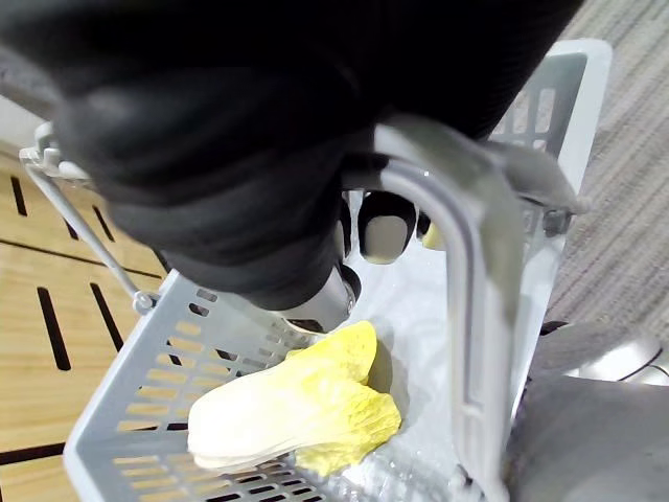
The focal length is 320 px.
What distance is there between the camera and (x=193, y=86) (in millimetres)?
41

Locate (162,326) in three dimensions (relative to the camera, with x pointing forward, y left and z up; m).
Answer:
(0.281, 0.145, -0.056)

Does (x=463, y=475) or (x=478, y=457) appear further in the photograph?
(x=463, y=475)

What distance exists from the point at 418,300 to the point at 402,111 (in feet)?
0.94

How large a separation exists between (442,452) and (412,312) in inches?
4.90

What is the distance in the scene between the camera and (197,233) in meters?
0.06

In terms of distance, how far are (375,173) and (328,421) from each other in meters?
0.24

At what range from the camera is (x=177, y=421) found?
12.04 inches

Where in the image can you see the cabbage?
(294, 403)

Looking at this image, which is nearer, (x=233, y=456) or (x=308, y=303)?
(x=308, y=303)

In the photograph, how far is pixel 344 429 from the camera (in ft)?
0.84

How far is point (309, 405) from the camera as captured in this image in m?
0.26

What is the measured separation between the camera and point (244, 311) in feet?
1.08

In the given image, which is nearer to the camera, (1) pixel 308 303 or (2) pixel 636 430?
(1) pixel 308 303

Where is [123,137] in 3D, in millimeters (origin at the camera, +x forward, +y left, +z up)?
(42, 27, 17)

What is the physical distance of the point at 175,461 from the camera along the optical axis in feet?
0.90

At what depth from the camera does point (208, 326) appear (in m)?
0.31

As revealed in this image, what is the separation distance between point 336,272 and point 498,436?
0.214 feet
